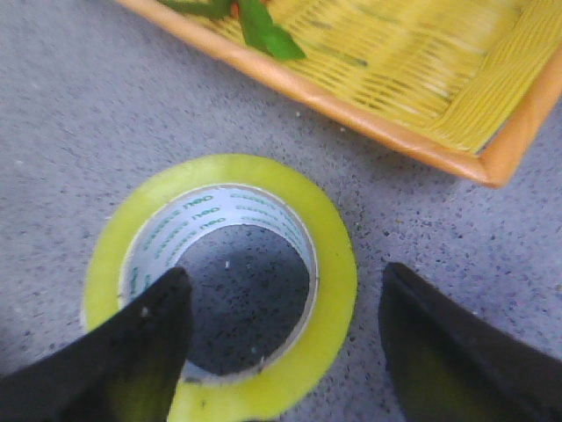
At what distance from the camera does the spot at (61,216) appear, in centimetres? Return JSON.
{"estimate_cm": 24.3}
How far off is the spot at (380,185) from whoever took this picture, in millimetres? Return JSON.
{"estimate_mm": 235}
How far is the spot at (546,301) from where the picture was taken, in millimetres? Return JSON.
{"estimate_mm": 207}
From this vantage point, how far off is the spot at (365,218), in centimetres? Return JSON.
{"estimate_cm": 22.9}
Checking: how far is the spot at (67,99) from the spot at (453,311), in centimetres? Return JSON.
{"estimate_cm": 26.7}
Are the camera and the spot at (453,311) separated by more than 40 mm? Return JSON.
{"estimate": true}
